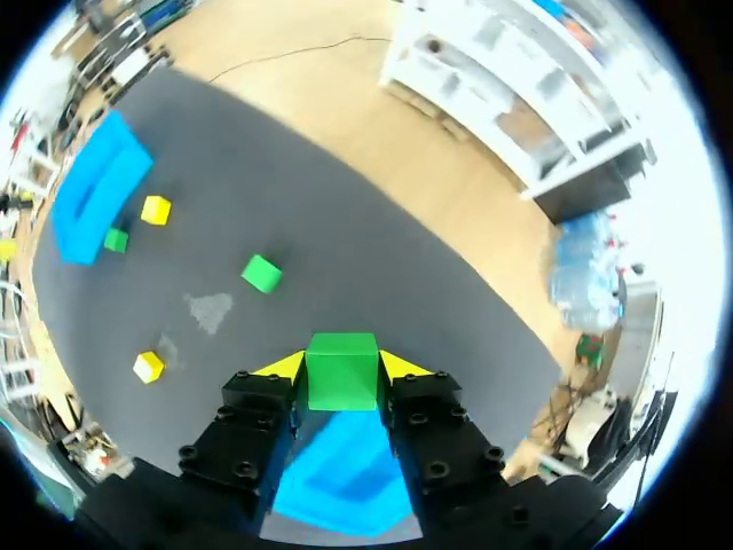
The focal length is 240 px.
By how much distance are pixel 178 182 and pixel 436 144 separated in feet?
4.093

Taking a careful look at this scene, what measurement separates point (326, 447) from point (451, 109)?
4.775 ft

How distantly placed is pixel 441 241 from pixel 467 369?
0.181 meters

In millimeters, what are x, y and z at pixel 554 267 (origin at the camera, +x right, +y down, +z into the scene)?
(1263, -3, 1119)

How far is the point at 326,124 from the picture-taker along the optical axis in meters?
1.100

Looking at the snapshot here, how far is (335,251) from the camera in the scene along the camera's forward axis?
0.285 metres

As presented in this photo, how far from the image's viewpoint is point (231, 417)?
6.2 centimetres

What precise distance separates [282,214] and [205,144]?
18.3 cm

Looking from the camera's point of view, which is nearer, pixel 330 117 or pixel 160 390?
pixel 160 390

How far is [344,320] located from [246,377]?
0.199m

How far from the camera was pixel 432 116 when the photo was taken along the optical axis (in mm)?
1155

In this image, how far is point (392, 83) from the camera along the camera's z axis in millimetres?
1127

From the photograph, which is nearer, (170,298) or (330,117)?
(170,298)

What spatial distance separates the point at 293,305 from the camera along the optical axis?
0.899ft

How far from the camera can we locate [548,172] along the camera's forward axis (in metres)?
1.025

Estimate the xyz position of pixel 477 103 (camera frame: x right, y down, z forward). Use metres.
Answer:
(0.639, -0.843, 0.906)

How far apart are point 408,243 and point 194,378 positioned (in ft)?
1.104

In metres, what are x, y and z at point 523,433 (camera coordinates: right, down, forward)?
(0.319, 0.308, 0.282)

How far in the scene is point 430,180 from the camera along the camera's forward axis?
3.658ft

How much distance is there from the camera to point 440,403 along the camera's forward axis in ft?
0.239

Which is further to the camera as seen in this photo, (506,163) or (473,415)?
(506,163)
